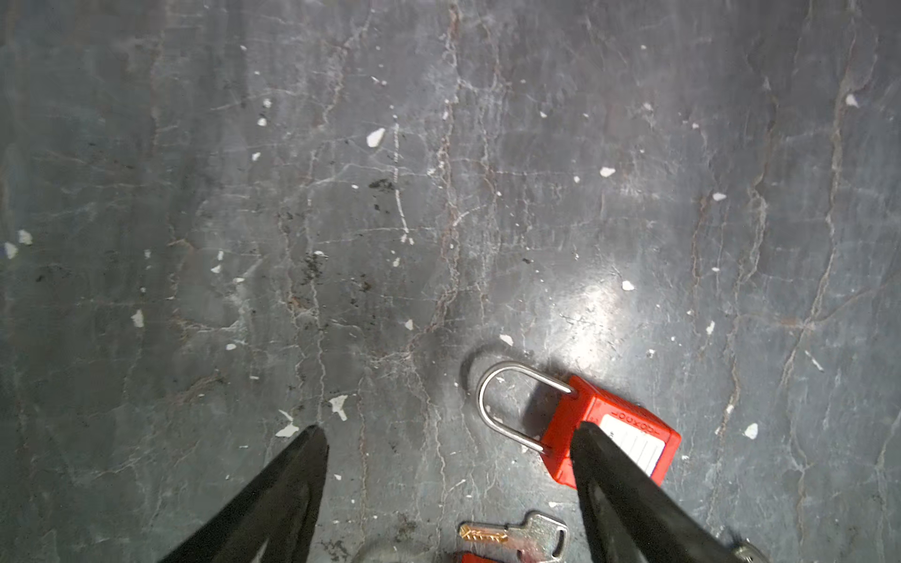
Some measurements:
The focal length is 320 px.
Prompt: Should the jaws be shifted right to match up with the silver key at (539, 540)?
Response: yes

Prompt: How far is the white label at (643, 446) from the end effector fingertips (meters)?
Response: 0.093 m

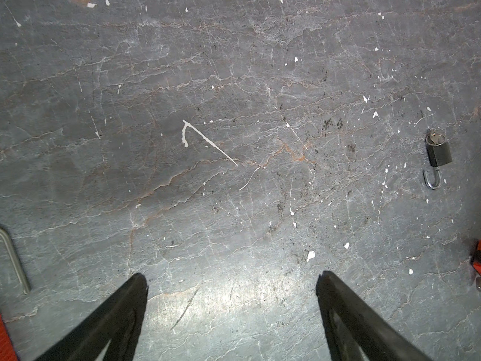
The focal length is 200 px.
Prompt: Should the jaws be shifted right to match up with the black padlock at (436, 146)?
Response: yes

